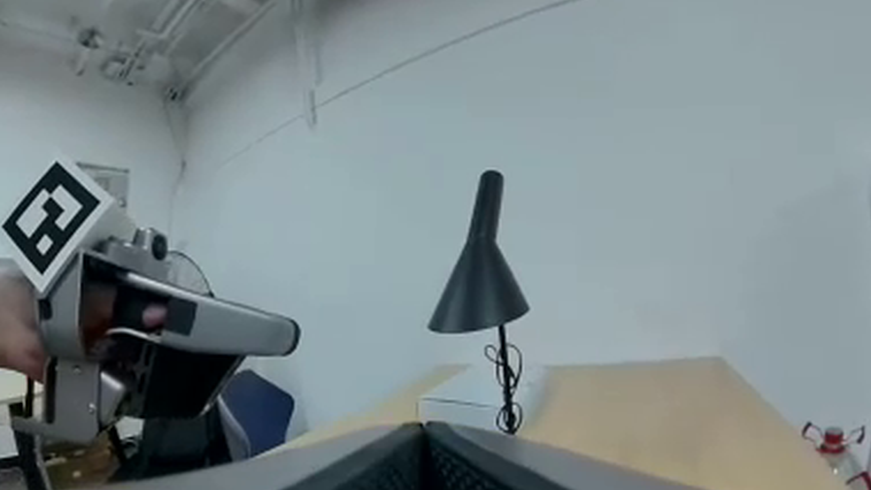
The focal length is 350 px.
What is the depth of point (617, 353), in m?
1.07
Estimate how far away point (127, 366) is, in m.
0.17
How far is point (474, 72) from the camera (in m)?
1.35
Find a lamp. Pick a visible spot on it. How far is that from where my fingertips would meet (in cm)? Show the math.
Where the fingertips would meet: at (411, 421), depth ≈ 10.7 cm
Lamp: at (483, 295), depth ≈ 43.6 cm
Ahead = object depth − fingertip depth = 43.6 − 10.7 = 32.9 cm
Right of the fingertips ≈ 7.2 cm
Down from the fingertips ≈ -0.6 cm
Straight-line distance = √(ahead² + right² + down²) = √(32.9² + 7.2² + (-0.6)²) = 33.7 cm
